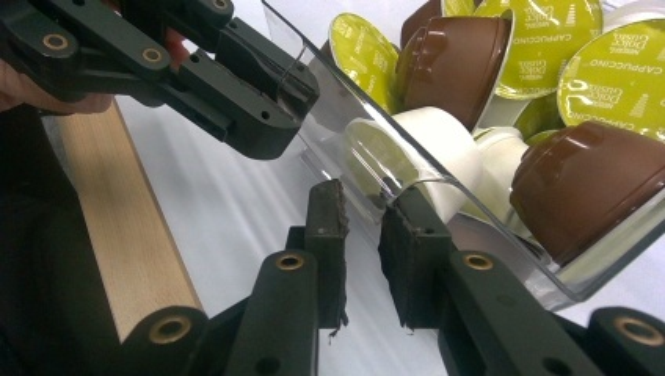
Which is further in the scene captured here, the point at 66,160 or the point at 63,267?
the point at 66,160

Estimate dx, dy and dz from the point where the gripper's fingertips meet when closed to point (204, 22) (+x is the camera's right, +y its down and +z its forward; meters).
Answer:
(-0.054, -0.067, 0.007)

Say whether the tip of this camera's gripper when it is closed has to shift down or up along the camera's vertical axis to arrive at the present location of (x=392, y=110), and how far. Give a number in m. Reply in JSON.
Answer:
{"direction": "up", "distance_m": 0.039}

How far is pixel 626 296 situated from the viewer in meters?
0.162

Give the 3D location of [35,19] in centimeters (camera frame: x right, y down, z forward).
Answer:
(-7.8, -4.5, 9.0)

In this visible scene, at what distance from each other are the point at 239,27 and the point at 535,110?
13.6 cm

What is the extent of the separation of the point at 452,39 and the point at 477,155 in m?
0.047

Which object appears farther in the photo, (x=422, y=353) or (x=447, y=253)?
(x=422, y=353)

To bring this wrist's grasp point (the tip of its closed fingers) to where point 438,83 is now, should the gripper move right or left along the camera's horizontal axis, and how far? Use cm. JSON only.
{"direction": "right", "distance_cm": 2.7}

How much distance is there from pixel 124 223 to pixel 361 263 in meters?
0.152

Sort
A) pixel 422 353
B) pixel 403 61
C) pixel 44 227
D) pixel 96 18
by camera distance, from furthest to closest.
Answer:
1. pixel 44 227
2. pixel 422 353
3. pixel 403 61
4. pixel 96 18

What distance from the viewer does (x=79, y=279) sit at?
0.200 metres

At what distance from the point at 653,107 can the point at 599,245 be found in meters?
0.084

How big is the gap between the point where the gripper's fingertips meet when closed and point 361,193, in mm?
7

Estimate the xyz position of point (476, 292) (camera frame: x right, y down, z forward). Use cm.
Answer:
(2.6, 1.8, 6.0)

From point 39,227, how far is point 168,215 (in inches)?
4.06

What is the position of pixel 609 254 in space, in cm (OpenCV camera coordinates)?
(5.9, 1.4, 7.2)

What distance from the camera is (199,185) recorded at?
20.8 cm

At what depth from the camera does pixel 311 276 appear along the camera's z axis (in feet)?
0.206

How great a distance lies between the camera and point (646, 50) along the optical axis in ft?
0.422

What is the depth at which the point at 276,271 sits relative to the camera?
0.065 m

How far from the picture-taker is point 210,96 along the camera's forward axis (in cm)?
10.2

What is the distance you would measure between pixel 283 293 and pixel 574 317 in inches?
6.48

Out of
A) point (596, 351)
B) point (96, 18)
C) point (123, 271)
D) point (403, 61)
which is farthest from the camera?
point (123, 271)

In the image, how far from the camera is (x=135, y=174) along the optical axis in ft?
0.760

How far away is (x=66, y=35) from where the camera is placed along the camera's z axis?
0.091 meters
